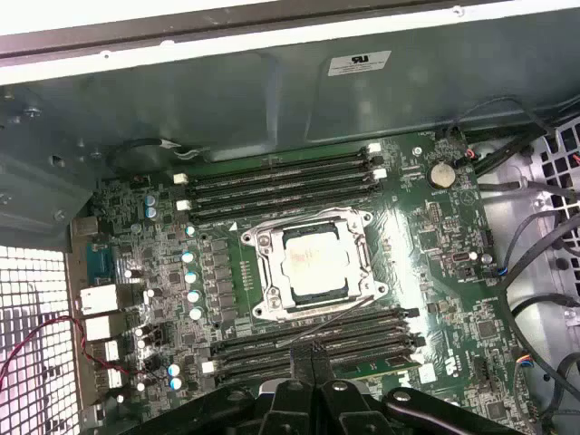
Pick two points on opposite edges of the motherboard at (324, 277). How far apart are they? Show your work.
Real span: about 30.3 cm
Endpoints: (87, 271), (496, 282)
Apparent span = sqrt((496 - 87)^2 + (282 - 271)^2) = 409 px
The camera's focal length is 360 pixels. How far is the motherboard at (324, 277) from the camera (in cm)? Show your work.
Distance = focal length * real span / apparent span = 360 * 30.3 / 409 = 26.7 cm
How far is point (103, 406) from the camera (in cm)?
23.4
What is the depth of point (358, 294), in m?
0.267
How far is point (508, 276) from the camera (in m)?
0.254
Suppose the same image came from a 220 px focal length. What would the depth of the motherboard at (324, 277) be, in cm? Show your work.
Distance = focal length * real span / apparent span = 220 * 30.3 / 409 = 16.3 cm
